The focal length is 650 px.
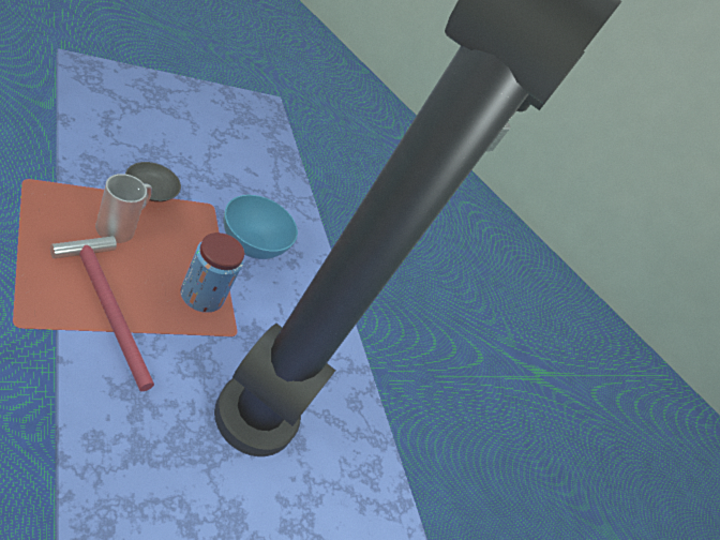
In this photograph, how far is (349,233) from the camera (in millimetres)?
798

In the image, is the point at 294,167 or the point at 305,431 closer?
the point at 305,431

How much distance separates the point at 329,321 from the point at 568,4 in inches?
18.52

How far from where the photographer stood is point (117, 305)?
1.09 m

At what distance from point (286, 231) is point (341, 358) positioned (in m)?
0.30

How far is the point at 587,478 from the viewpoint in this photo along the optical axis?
269.5cm

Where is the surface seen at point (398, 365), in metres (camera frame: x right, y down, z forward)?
(0.152, 0.387, 2.626)

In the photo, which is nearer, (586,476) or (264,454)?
(264,454)

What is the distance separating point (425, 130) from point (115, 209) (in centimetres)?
68.4

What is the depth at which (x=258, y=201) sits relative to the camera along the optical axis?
1.38 m

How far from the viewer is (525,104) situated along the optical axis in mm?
1086

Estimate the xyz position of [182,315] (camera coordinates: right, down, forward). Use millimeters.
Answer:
(-323, 83, 1164)

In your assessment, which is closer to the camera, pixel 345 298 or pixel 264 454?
pixel 345 298

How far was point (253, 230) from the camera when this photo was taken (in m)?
1.39

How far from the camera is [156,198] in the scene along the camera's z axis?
4.328 ft

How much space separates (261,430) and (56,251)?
474mm

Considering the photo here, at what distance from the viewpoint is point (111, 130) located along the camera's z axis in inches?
55.16
